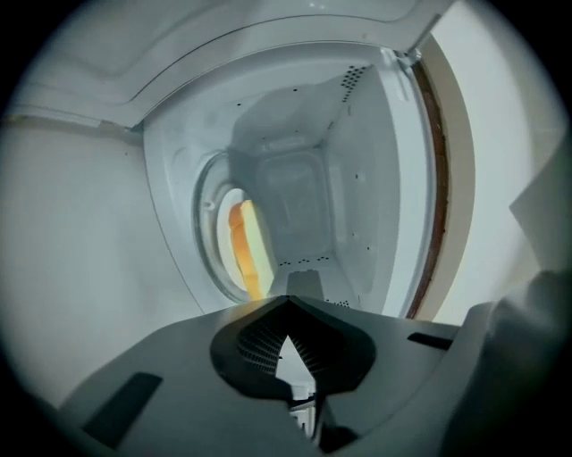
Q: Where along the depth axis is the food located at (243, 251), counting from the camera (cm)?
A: 16.4
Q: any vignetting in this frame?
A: Yes, the corners go black around a rounded wide-angle view.
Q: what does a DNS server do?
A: It translates domain names into IP addresses so computers can find each other on a network.
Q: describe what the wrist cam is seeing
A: The camera looks into an open, light-coloured microwave-like cavity with small vent holes in its walls. Inside, a white plate with a yellow and orange item on it sits on a round clear turntable. Dark gripper parts fill the bottom of the view.
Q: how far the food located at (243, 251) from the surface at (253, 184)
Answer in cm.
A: 17.9
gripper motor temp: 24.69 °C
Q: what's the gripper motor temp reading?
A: 24.69 °C
